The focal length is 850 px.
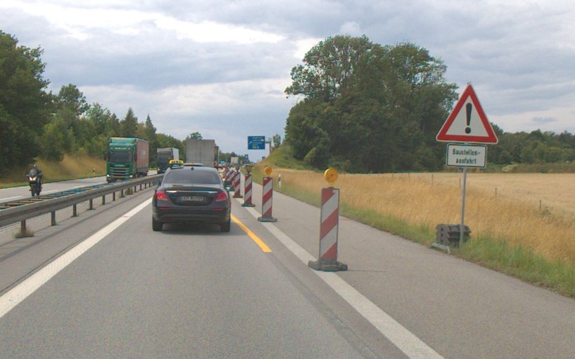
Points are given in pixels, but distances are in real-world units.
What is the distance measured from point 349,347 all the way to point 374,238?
37.5ft

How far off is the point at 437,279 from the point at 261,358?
5.74 metres

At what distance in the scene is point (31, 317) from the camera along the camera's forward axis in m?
8.26

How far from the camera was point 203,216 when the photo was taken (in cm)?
1817

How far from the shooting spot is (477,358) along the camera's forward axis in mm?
7139

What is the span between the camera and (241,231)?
65.2 ft

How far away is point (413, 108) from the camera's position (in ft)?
52.6

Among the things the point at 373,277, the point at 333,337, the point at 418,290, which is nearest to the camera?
the point at 333,337

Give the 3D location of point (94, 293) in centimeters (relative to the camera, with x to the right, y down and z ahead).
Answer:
(-230, 130, 1002)

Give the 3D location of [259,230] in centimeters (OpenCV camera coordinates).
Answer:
(-67, 117, 2028)

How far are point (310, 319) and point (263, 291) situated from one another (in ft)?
6.58

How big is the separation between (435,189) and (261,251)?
109 ft

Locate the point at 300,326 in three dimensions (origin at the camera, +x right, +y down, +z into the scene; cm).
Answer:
(12, 135, 831)

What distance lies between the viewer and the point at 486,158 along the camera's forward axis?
1604 centimetres

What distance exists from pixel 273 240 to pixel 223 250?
2510mm

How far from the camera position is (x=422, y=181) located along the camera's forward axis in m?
52.3

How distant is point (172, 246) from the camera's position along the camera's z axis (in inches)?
633

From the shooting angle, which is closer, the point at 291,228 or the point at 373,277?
the point at 373,277

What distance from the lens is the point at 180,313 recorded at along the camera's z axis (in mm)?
8776

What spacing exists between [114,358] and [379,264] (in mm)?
7556

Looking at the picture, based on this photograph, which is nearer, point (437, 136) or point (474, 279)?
point (474, 279)

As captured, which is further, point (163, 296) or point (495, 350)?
point (163, 296)

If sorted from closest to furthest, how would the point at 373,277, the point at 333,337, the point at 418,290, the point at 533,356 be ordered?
the point at 533,356, the point at 333,337, the point at 418,290, the point at 373,277
